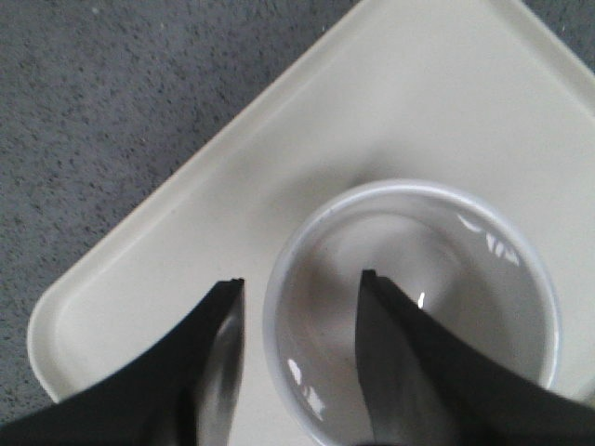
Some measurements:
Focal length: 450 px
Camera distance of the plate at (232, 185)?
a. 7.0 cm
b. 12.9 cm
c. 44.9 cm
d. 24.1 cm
d
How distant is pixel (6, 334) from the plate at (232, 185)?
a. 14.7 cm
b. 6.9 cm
a
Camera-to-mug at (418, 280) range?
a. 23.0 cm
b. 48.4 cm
a
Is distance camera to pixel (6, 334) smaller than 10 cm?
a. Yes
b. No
b
